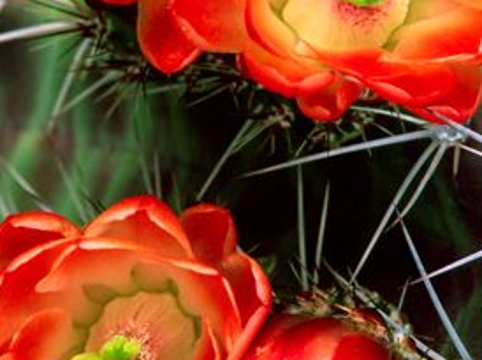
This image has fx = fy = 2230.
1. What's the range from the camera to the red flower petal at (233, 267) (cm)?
Estimated at 28.6 centimeters.
